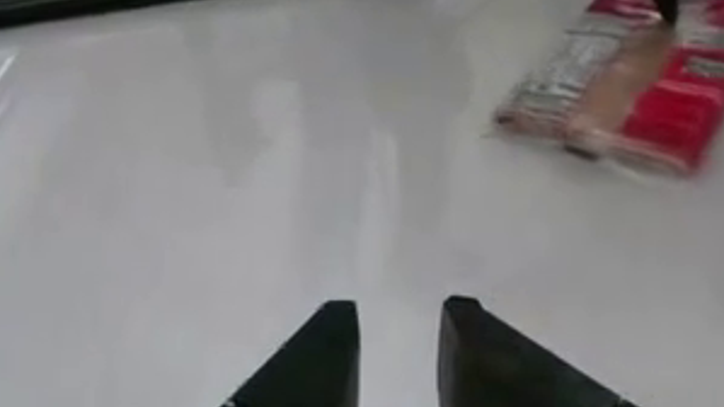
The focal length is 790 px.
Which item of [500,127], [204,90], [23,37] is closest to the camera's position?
[500,127]

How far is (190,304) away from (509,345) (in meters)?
0.292

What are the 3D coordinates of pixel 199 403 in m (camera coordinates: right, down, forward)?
(-0.067, 0.082, 0.320)

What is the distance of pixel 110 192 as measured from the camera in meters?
0.435

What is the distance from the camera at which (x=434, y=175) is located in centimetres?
40.4

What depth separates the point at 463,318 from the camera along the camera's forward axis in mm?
98

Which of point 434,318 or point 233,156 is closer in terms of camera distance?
point 434,318

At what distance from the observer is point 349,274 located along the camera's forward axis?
361 millimetres

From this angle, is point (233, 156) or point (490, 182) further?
point (233, 156)

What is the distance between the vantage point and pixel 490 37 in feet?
1.618

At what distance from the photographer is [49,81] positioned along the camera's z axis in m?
0.542

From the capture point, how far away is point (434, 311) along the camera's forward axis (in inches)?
13.28

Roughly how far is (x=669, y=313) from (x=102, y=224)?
0.923 ft

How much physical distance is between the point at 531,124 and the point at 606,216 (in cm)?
7.6

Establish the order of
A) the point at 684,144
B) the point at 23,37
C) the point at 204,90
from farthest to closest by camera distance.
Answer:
the point at 23,37 > the point at 204,90 > the point at 684,144

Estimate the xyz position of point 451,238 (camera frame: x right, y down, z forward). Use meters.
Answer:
(0.041, 0.017, 0.369)

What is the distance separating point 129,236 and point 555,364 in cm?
35.2

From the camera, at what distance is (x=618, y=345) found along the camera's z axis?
311mm

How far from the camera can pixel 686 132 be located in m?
0.383

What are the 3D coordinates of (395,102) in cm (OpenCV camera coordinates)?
(1.9, -5.8, 45.7)

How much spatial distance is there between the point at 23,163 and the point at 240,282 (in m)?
0.192

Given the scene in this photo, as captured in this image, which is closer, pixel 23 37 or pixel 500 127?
pixel 500 127

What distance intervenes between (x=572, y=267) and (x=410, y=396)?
0.310ft
